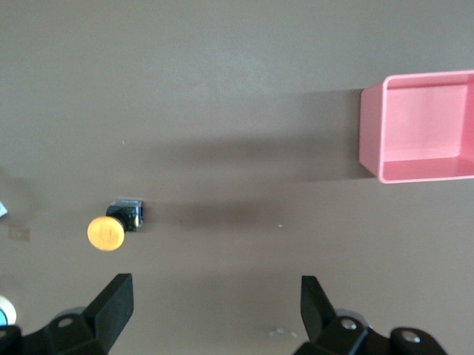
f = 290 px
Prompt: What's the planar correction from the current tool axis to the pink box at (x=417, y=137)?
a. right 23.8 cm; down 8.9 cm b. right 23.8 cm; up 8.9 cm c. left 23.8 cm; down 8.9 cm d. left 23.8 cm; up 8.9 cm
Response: b

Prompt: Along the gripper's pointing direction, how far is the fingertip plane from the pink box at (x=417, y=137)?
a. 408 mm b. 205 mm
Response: b

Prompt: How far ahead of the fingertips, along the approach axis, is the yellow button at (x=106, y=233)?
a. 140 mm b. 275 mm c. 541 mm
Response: a

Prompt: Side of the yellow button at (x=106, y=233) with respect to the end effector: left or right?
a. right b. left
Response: b

